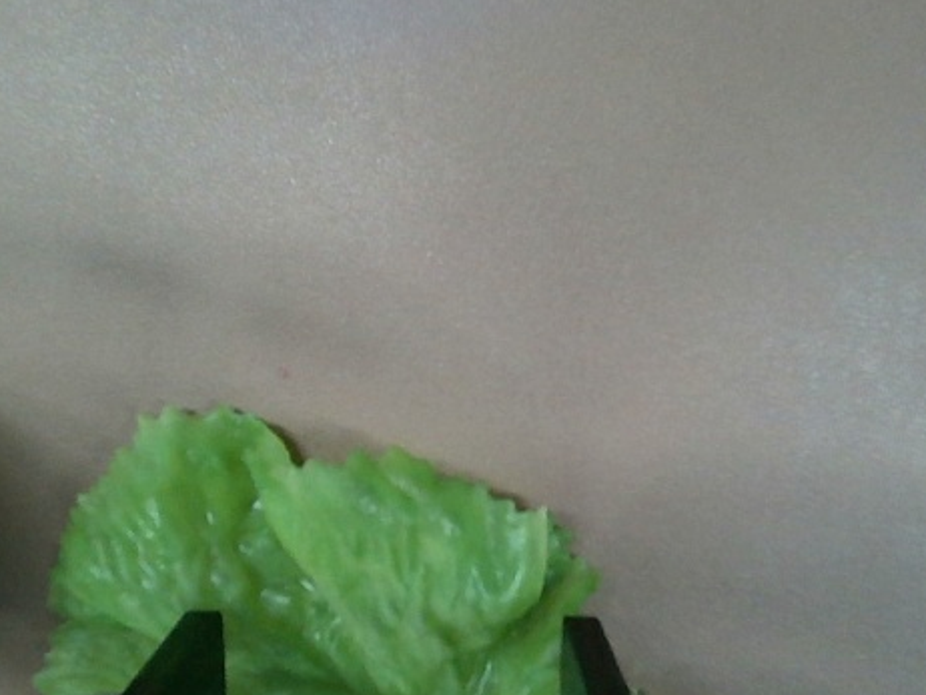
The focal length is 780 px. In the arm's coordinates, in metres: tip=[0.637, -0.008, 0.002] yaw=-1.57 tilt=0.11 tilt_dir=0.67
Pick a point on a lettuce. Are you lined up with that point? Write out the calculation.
Lettuce: pixel (391, 599)
Going straight down, the gripper lands at: (396, 649)
Error right in the picture: about 0.001 m
Error up in the picture: about 0.016 m
Picture right, in the arm's axes = (cos(yaw), sin(yaw)) = (cos(-1.57), sin(-1.57)) = (0.001, -1.000)
Picture up, in the arm's axes = (-sin(yaw), cos(yaw)) = (1.000, 0.001)
Move = error right * picture right + error up * picture up = 0.001 * (0.001, -1.000) + 0.016 * (1.000, 0.001) = (0.016, -0.001) m
New position = tip + move = (0.637, -0.008) + (0.016, -0.001) = (0.653, -0.009) m
Distance to move = sqrt(0.016^2 + (-0.001)^2) = 0.016 m
Lined up (within 0.02 m)? 0.016 < 0.02, so yes
